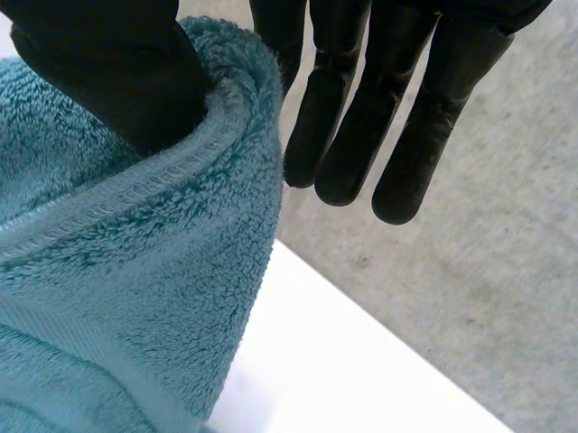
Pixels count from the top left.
Q: is the spot at pixel (455, 286) more distant from the lens than the spot at pixel (295, 255)
A: no
Q: Which is the far one, the spot at pixel (532, 244) or the spot at pixel (352, 303)?
A: Farther: the spot at pixel (352, 303)
Q: What distance is there between the spot at pixel (527, 58) and the spot at pixel (455, 286)?
A: About 14.5 inches, straight-line.
